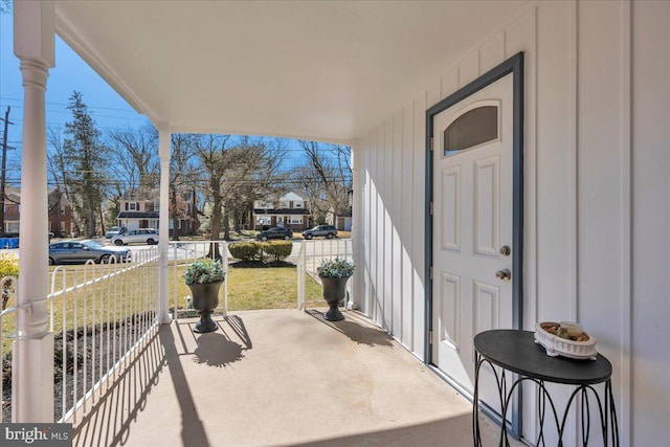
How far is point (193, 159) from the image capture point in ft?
34.8

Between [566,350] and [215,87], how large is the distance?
313 cm

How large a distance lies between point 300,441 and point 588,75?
2498mm

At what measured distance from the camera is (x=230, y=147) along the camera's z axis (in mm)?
10711

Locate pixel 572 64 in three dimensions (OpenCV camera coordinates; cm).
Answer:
(119, -80, 155)

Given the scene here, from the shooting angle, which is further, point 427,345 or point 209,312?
point 209,312

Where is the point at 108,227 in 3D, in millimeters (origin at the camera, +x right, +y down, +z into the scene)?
(-8495, 157, 11508)

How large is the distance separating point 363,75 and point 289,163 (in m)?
10.9

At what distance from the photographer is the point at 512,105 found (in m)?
1.93

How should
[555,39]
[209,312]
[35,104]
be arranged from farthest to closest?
[209,312] → [555,39] → [35,104]

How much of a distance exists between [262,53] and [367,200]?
2.46 m

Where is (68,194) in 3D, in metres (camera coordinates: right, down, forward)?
(-8.98, -0.99, 10.34)

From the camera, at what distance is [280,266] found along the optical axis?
9562 mm

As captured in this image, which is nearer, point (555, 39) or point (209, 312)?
point (555, 39)

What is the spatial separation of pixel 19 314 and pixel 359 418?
1.93 meters

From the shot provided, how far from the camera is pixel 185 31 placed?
1.99 meters

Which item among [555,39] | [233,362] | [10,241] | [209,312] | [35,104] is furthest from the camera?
[209,312]

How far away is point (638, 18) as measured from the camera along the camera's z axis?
4.23 feet

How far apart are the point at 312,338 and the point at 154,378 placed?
152 cm

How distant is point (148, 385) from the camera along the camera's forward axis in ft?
7.99

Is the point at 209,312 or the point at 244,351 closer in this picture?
the point at 244,351

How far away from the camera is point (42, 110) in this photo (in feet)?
4.62

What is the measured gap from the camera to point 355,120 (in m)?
3.78
